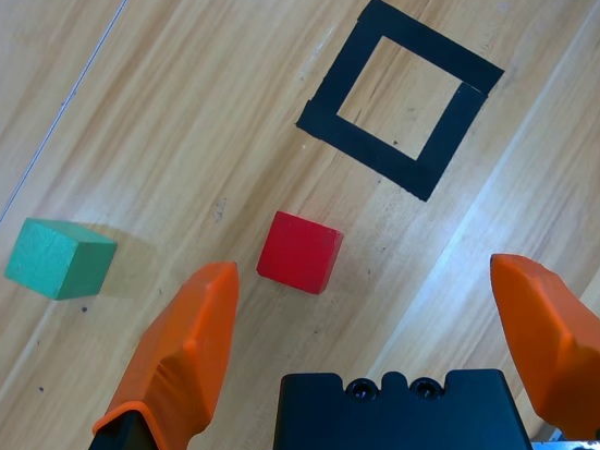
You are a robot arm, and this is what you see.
Tell me the distance from the camera to the red cube at (300, 252). A rough figure will do. About 253 mm
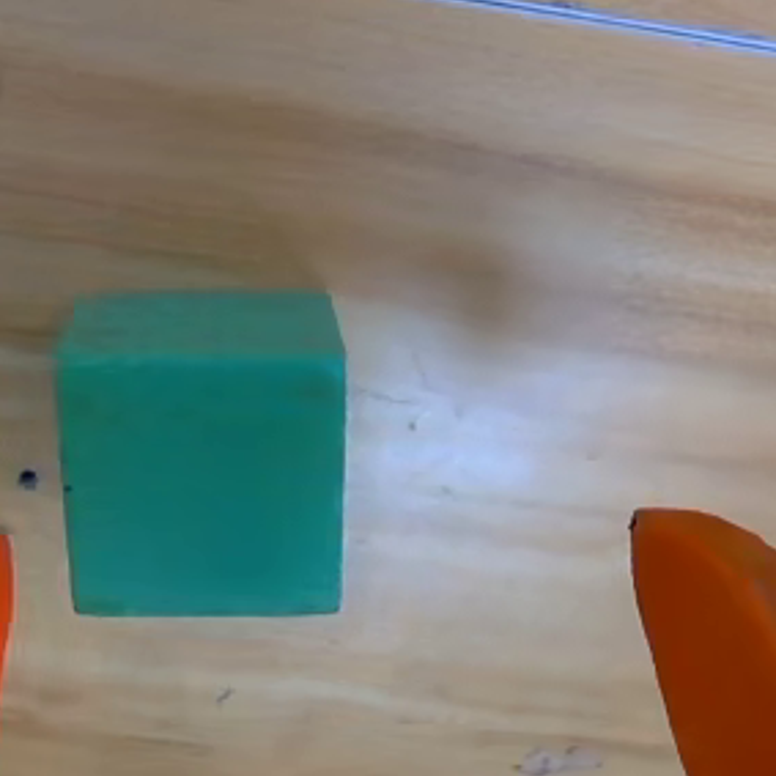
Tell me the distance from the camera to the green cube. A rough figure will do. About 148 mm
